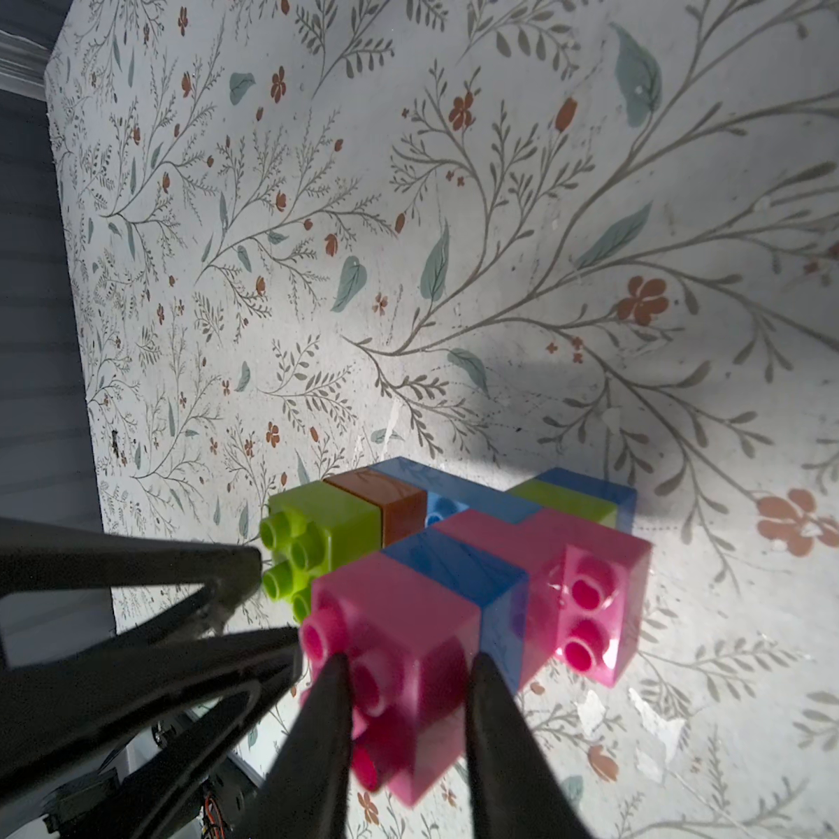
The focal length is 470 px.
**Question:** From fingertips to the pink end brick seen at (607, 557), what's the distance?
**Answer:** I estimate 5.3 cm.

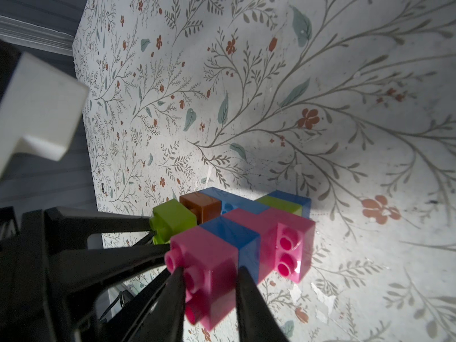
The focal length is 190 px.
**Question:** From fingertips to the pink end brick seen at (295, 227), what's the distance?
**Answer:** I estimate 5.4 cm.

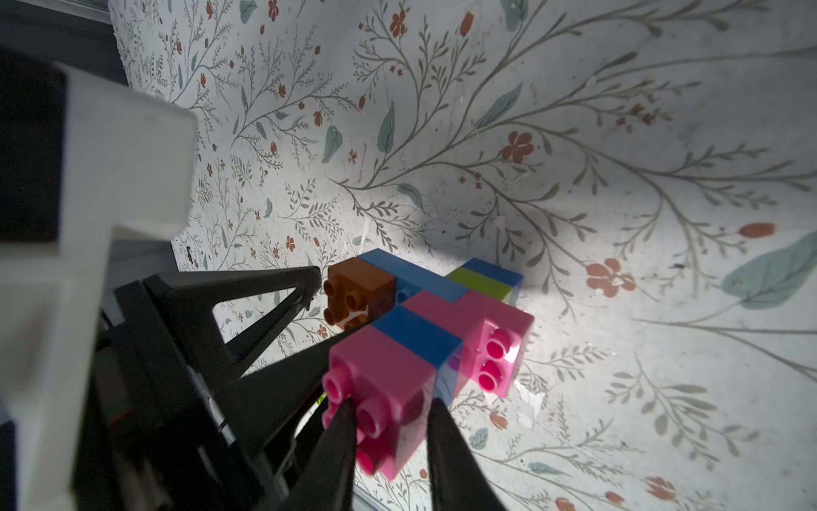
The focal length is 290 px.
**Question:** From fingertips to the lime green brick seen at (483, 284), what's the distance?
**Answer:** I estimate 7.9 cm.

